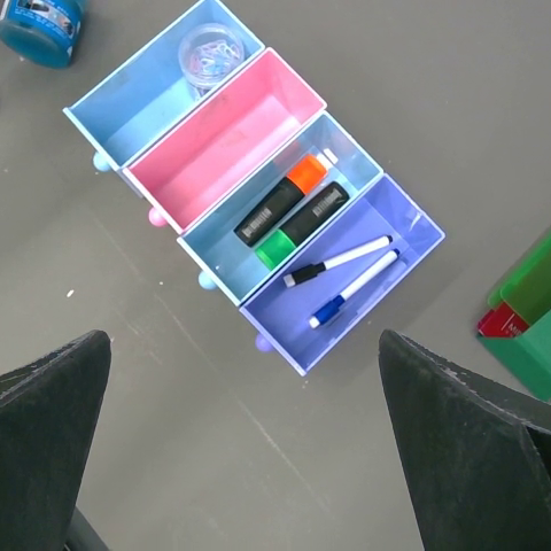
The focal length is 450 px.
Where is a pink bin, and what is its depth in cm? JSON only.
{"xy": [222, 142], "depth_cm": 44.8}
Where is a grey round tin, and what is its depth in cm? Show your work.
Pixel: (211, 55)
Edges: (184, 76), (232, 31)
Span in pixels = √((232 − 184)² + (76 − 31)²) = 66 px
Physical span ≈ 6.0 cm
Distance = focal length × physical span / span in pixels = 450 × 6.0 / 66 = 40.9 cm
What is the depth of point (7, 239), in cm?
44.4
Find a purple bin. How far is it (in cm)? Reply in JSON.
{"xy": [375, 301], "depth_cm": 36.7}
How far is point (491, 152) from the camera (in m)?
0.45
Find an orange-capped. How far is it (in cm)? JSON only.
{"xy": [284, 195], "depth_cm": 42.7}
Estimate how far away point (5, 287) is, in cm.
43.9
